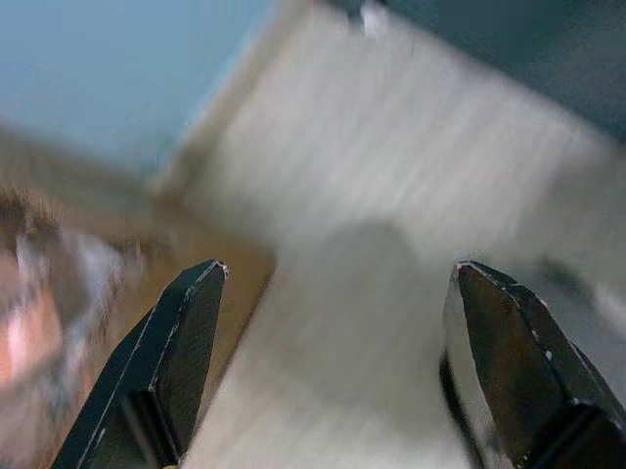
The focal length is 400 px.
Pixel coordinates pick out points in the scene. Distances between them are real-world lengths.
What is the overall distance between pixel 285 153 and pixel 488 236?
327 mm

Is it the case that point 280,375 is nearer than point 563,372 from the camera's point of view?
No

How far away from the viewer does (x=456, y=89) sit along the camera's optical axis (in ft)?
1.997

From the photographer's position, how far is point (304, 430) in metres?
0.567

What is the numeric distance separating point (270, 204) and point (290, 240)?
6.5 cm

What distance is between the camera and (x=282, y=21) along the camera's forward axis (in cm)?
58.1

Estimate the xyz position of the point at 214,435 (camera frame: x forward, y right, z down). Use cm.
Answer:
(57.6, -14.6, 29.8)

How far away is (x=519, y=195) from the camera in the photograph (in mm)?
563

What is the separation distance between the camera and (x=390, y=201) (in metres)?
0.588

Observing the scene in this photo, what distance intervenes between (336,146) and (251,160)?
137mm

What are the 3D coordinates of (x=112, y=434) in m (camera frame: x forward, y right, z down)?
(0.062, -0.032, 0.032)

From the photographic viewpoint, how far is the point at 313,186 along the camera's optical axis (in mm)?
612

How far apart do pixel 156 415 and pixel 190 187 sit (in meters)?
0.579

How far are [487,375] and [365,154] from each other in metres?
0.541

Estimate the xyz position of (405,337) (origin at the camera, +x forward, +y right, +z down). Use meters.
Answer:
(0.574, 0.130, 0.154)

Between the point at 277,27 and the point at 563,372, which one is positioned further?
the point at 277,27

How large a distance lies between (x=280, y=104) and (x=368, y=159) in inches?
6.82

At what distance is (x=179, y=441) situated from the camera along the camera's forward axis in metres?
0.075

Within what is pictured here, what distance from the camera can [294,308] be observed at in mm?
596

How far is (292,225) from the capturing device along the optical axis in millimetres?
611

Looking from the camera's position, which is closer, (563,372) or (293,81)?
(563,372)
